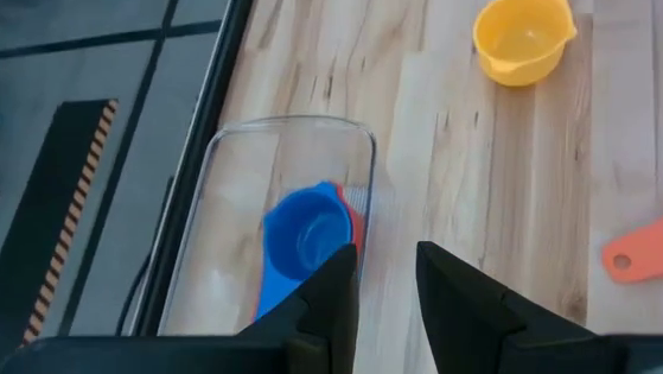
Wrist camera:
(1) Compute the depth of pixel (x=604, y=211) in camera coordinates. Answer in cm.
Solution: 28.7
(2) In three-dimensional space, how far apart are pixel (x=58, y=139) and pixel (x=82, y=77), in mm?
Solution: 383
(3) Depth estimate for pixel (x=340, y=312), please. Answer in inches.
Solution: 2.6
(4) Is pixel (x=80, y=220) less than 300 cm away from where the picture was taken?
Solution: yes
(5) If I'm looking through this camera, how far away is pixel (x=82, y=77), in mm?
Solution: 2257
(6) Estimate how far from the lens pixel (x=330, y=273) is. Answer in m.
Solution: 0.083
